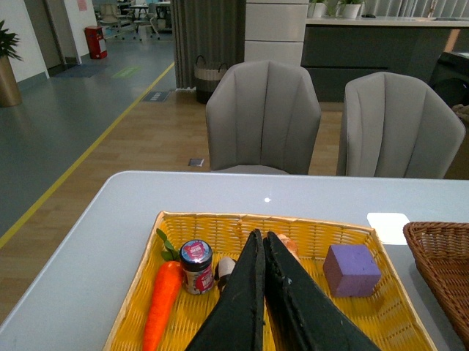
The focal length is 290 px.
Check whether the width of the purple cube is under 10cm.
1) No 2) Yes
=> 2
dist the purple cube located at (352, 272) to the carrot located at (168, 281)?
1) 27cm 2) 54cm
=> 1
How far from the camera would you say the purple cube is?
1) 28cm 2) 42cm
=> 2
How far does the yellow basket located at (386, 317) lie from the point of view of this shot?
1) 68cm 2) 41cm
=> 2
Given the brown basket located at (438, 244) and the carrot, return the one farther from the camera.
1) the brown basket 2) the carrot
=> 1
